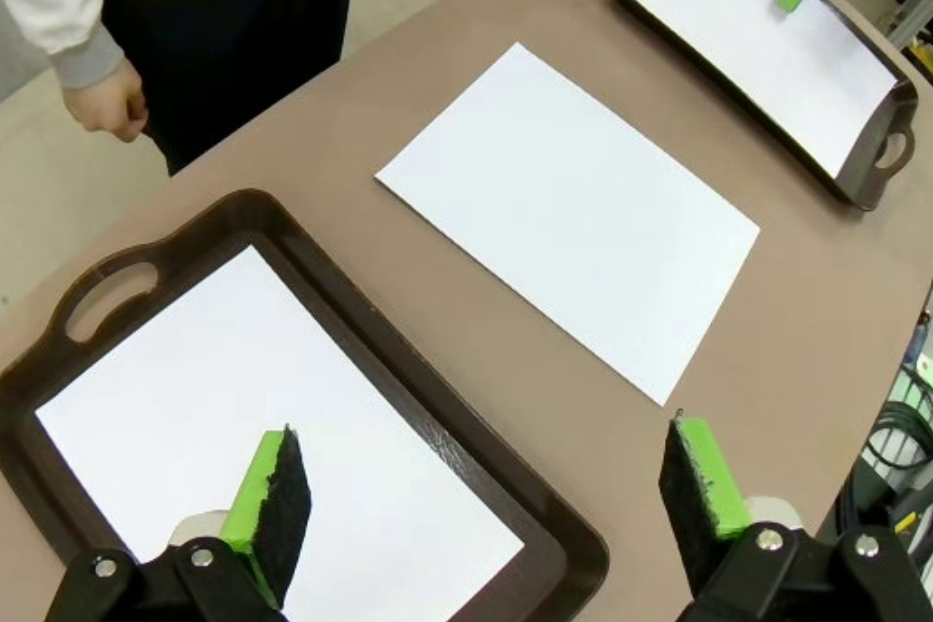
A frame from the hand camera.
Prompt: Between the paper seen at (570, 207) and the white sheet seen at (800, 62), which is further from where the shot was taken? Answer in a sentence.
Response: The white sheet, it's more distant.

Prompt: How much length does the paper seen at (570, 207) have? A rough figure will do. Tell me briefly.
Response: Somewhere around 298mm.

